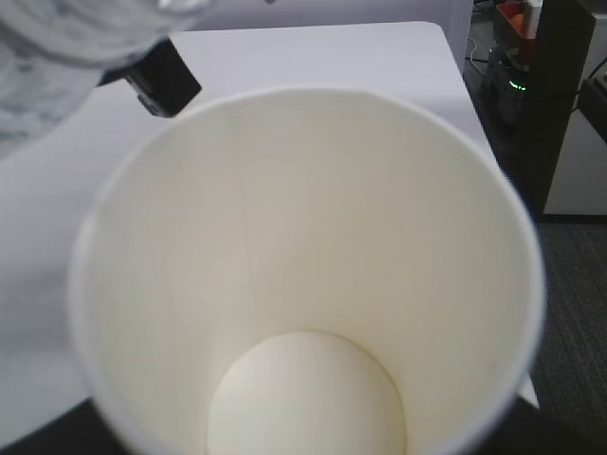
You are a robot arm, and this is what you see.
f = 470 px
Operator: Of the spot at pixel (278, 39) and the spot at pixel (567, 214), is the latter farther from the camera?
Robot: Yes
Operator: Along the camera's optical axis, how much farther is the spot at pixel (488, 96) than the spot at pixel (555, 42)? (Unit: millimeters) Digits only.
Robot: 686
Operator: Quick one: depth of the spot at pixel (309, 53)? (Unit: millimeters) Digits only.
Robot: 533
